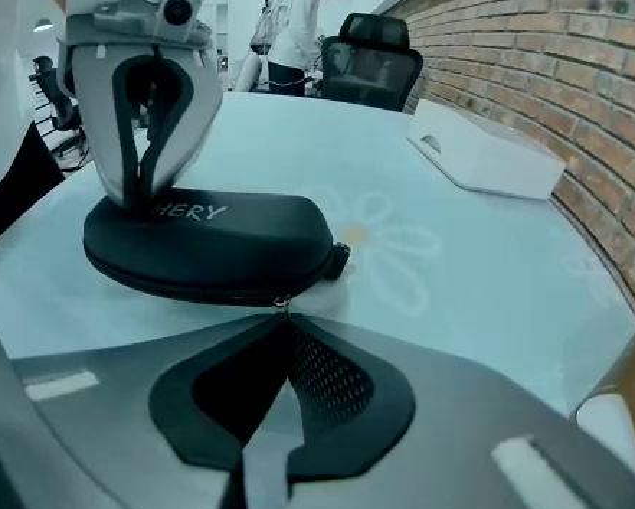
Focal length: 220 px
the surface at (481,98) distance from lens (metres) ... 0.55
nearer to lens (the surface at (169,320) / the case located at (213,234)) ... case located at (213,234)
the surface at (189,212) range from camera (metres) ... 0.10
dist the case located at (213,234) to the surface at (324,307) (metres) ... 0.08
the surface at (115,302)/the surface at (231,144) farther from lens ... surface at (231,144)
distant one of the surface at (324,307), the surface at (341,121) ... surface at (341,121)
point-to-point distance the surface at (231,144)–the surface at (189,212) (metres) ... 0.25
